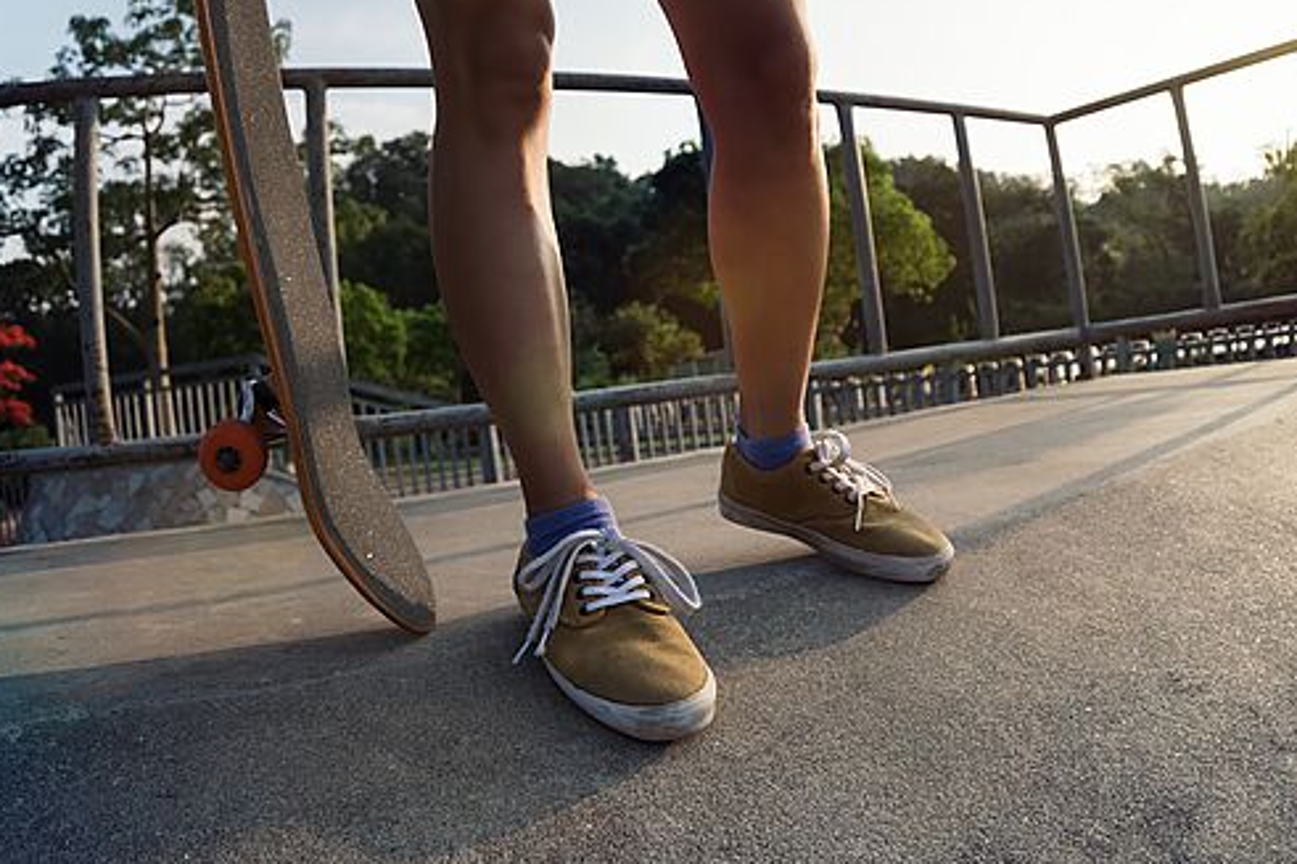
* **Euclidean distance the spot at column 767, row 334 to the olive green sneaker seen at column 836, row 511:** 0.18 m.
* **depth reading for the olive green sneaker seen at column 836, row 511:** 1.40 m.
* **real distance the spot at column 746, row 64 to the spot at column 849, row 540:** 0.42 m.
